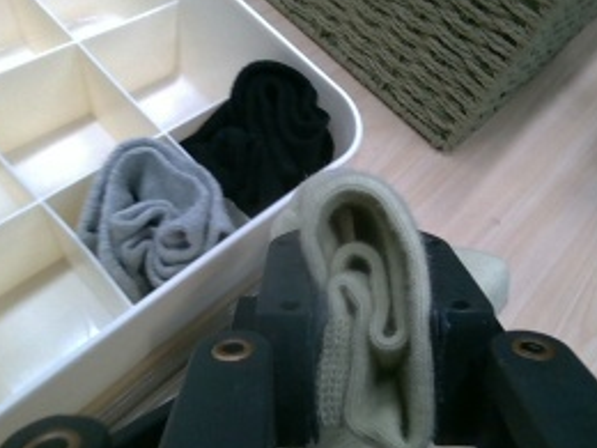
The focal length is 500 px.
<question>Can you estimate how far the sock at (370, 309) is from the surface at (127, 446)? Reply in plain English.</question>
<answer>I get 1.8 inches.</answer>
<question>Range to the surface at (127, 446)? Reply in plain English.</question>
<answer>It's roughly 2.6 inches from the lens.</answer>
<question>Give me the range from the camera to the sock at (370, 309). Reply in plain English.</question>
<answer>Approximately 3.5 inches.</answer>
<question>Say the depth of the surface at (357, 350). Reply in plain English.</question>
<answer>3.3 inches.</answer>
<question>Report the depth value at the surface at (83, 331). Reply in plain English.</question>
<answer>It's about 8.4 inches away.</answer>
